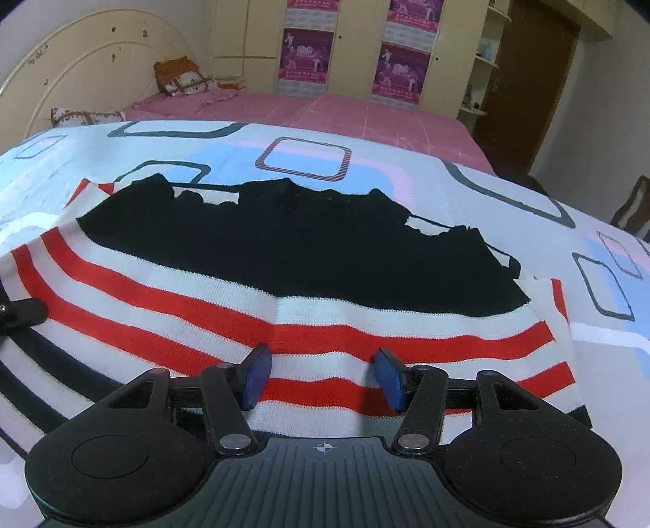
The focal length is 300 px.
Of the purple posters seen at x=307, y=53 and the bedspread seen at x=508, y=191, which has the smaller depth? the bedspread
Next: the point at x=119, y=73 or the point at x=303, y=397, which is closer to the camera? the point at x=303, y=397
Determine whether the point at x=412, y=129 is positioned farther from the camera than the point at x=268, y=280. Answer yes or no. yes
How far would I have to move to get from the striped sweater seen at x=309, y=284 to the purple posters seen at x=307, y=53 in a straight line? approximately 234.2 cm
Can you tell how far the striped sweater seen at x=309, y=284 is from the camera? approximately 18.6 cm
